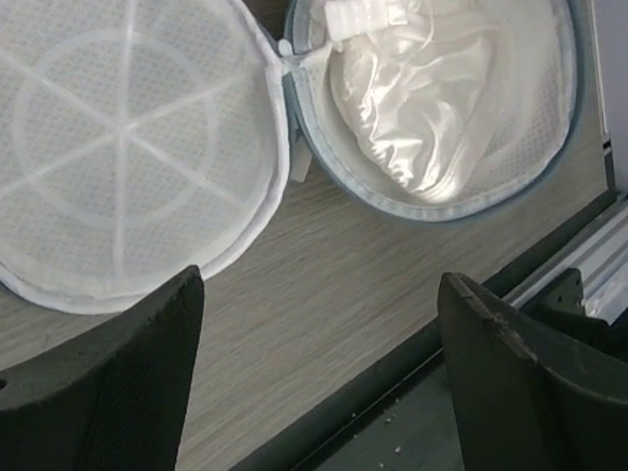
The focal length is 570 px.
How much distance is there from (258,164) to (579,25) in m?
0.179

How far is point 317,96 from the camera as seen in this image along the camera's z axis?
298mm

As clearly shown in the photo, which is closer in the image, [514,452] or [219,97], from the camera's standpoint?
[514,452]

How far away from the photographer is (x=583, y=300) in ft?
1.962

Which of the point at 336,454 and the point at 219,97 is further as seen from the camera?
the point at 336,454

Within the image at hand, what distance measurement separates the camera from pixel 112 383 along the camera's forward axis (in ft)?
0.282

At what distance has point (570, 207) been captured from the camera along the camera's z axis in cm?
58.2

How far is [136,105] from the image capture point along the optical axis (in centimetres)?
26.7

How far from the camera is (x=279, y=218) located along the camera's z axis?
341 mm

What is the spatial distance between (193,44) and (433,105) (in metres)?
0.159

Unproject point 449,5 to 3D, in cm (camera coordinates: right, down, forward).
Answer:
(8.5, -14.5, 34.7)

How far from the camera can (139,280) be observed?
27.7cm

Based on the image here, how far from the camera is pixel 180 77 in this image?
26.9 cm

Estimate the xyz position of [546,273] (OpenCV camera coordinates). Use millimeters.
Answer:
(230, 37, 554)

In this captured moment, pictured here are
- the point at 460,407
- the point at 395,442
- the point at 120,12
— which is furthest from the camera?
the point at 395,442

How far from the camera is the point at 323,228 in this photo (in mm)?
363

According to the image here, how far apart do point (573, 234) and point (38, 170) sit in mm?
537

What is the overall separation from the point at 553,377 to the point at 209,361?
26.3cm

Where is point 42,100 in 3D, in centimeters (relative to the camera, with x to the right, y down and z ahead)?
(-11.6, -5.8, 24.5)

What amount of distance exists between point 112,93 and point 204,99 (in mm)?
42

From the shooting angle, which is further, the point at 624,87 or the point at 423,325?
the point at 624,87

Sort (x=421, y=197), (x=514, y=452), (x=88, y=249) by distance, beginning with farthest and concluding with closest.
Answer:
(x=421, y=197) > (x=88, y=249) > (x=514, y=452)

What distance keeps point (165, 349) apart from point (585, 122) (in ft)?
1.939
